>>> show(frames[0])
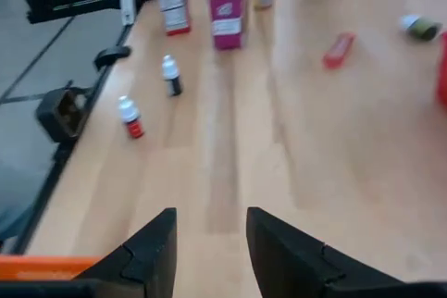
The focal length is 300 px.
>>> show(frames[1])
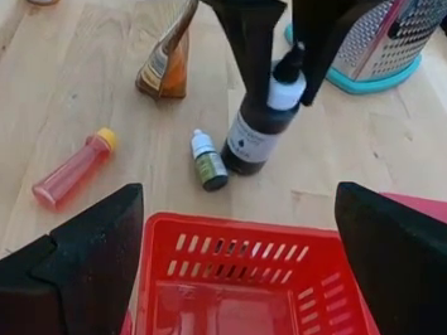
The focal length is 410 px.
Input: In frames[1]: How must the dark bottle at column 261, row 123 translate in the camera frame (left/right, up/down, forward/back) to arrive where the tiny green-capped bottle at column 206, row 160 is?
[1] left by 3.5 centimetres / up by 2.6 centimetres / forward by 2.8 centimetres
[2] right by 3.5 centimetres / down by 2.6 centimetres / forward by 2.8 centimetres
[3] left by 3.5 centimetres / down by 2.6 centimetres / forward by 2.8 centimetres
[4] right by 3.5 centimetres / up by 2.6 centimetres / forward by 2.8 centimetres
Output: [3]
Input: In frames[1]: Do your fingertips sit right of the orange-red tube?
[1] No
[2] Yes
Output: [2]
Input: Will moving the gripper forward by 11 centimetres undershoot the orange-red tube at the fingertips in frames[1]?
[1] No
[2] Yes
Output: [2]
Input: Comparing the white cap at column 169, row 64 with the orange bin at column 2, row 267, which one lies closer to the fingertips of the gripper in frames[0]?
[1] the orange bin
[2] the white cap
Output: [1]
